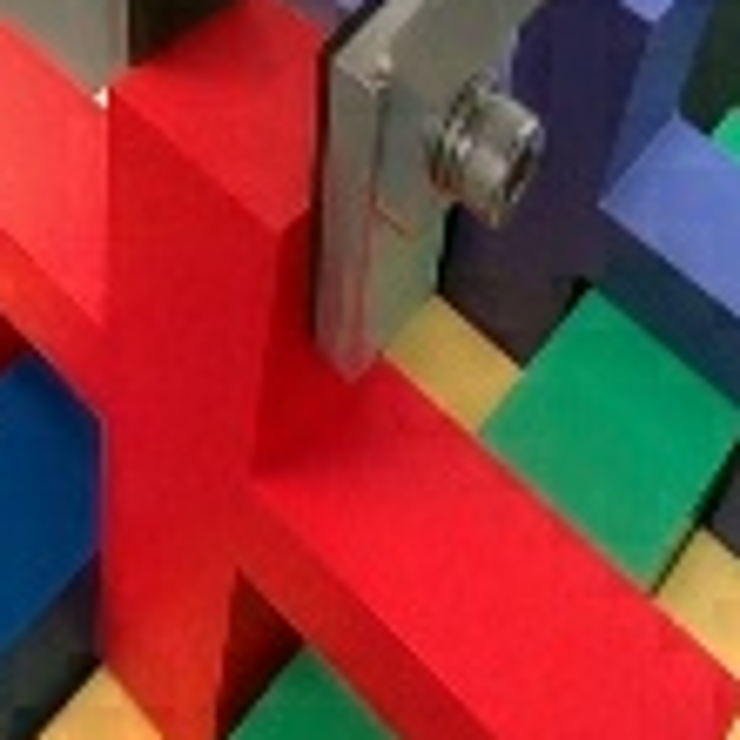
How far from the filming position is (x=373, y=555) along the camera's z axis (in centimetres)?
14.0

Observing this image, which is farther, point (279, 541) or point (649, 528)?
point (649, 528)

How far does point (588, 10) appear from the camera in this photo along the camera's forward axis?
20.4 cm

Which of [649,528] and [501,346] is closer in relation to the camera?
[649,528]

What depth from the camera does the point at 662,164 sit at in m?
0.23

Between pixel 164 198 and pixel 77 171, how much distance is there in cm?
4.6

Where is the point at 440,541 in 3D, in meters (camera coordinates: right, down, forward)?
(0.009, 0.017, 0.144)

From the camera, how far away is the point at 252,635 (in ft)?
0.57

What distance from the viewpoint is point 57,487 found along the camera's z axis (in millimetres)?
188

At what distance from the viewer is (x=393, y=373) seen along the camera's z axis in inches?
6.17

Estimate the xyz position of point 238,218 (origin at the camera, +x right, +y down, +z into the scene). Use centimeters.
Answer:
(-1.6, -1.3, 12.4)

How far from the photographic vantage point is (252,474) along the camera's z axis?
142mm

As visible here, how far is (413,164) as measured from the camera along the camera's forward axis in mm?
115

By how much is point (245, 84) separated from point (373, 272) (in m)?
0.03

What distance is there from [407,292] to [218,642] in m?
0.06

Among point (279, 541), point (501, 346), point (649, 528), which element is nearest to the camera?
point (279, 541)

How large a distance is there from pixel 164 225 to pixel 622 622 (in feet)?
0.23

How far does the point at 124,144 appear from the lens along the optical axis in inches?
5.22

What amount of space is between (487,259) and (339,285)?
12.6 centimetres

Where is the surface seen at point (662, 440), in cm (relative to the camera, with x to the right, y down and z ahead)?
(5.6, 1.1, 21.3)

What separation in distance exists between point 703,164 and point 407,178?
13.2 cm

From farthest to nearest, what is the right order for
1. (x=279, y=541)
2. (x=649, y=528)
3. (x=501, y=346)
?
(x=501, y=346) → (x=649, y=528) → (x=279, y=541)
